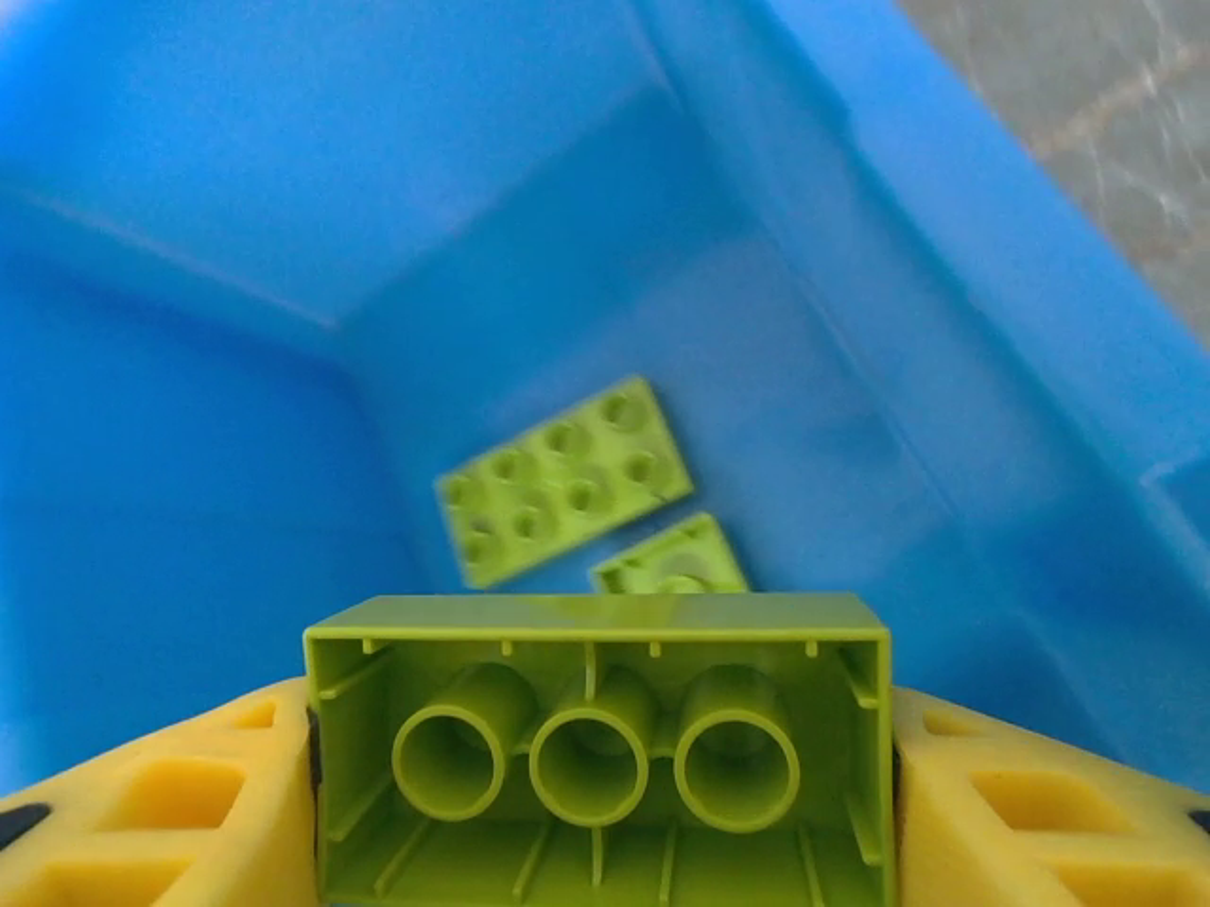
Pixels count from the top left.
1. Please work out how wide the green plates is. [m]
0.031 metres wide.
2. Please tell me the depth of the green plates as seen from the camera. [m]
That's 0.182 metres.
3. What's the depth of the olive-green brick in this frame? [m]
The camera is 0.086 metres from the olive-green brick.
